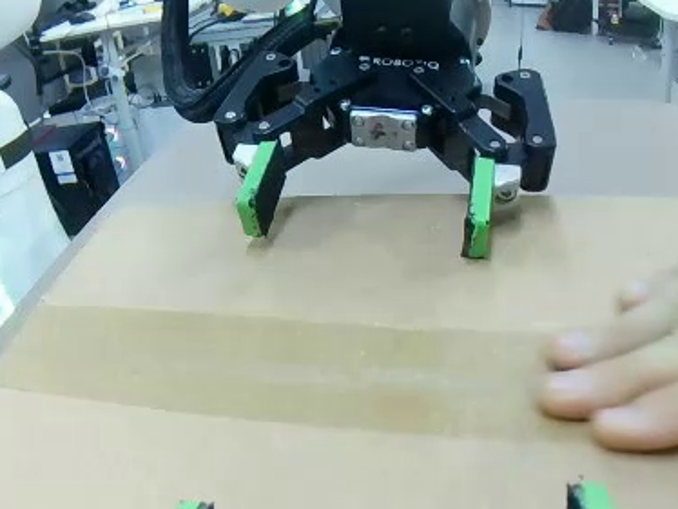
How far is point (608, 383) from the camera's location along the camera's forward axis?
7.07 inches

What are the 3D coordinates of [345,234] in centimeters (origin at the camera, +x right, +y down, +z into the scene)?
(0.3, -0.9, 27.9)

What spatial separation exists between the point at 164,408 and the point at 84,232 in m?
0.398

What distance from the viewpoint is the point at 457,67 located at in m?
0.296

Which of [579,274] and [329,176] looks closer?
[579,274]

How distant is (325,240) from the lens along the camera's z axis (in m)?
0.277

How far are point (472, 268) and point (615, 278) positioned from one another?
56 mm

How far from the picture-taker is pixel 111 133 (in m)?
2.176

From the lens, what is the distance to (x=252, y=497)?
17.0cm

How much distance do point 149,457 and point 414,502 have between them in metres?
0.081

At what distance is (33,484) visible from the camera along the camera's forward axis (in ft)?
0.587

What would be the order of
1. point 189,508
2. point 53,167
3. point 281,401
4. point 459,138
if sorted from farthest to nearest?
point 53,167
point 459,138
point 281,401
point 189,508

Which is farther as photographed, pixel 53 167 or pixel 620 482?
pixel 53 167

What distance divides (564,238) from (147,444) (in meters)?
0.181

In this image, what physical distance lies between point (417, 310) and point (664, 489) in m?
0.107

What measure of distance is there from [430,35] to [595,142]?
37.5 centimetres

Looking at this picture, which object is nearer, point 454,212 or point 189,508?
point 189,508

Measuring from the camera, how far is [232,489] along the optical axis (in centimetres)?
17.2

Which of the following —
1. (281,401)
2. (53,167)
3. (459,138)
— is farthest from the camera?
(53,167)

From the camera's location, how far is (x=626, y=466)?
163 mm

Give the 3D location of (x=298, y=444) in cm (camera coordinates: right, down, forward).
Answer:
(-1.2, 5.5, 18.5)

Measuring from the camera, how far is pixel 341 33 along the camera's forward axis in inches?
11.91

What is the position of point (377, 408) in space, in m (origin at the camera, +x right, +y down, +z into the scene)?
(0.012, 0.047, 0.194)
